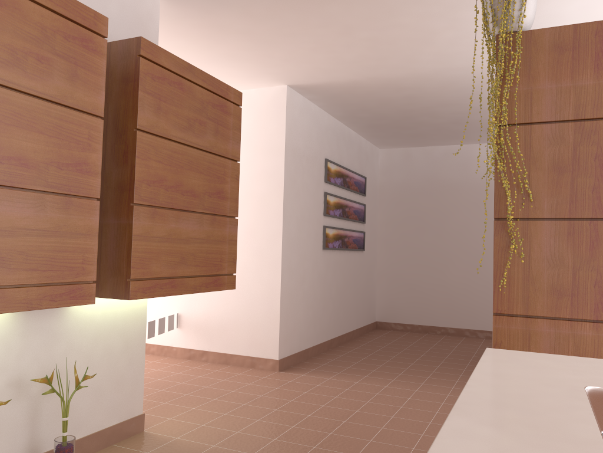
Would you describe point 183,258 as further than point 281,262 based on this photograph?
No

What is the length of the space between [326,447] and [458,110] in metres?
3.69

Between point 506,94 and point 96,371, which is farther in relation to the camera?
point 96,371

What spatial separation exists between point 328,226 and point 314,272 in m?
0.57

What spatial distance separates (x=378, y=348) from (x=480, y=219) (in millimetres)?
2283

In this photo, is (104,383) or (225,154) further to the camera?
(225,154)

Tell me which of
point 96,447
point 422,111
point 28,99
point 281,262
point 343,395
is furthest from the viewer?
point 422,111

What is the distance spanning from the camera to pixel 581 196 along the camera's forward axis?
82.3 inches

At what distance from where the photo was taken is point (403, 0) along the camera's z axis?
3007 millimetres

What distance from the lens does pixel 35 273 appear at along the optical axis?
6.20 feet

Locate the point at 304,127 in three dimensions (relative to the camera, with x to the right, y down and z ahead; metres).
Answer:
(0.03, -0.94, 4.96)

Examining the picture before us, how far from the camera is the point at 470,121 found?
5667 mm

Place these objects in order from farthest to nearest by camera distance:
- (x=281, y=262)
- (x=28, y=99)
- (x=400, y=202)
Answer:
(x=400, y=202) → (x=281, y=262) → (x=28, y=99)

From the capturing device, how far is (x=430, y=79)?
14.3ft

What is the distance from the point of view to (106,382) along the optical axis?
2.70 meters

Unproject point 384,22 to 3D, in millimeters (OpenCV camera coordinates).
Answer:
(523, -1289, 3299)

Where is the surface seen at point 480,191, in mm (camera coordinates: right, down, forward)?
(2319, -446, 6755)

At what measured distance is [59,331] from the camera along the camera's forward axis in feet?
7.98

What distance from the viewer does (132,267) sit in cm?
234

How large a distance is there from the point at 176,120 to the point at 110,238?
0.68 meters

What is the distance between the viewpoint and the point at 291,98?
469cm

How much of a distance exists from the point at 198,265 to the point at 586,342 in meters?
1.85

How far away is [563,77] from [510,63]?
215mm
